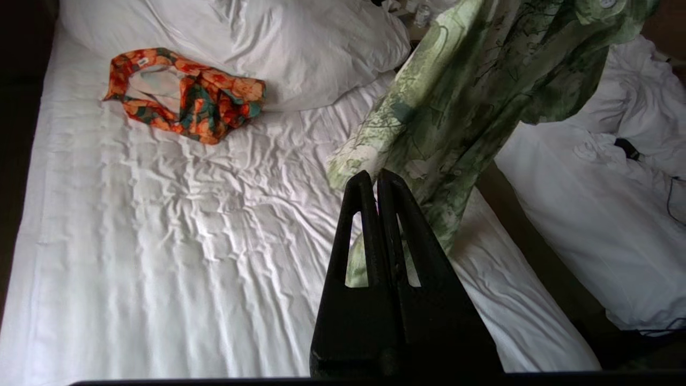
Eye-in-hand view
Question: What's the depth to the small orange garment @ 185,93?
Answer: roughly 919mm

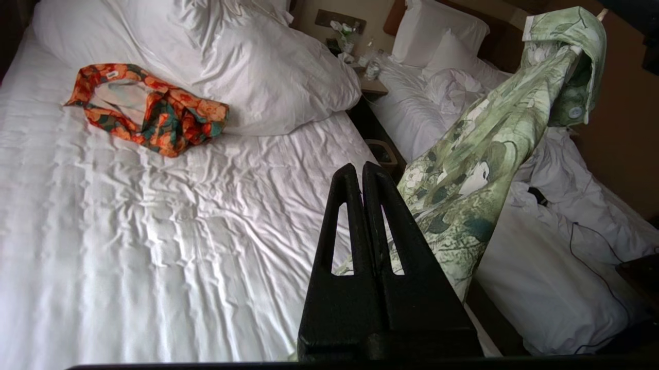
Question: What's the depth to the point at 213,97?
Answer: roughly 1070mm

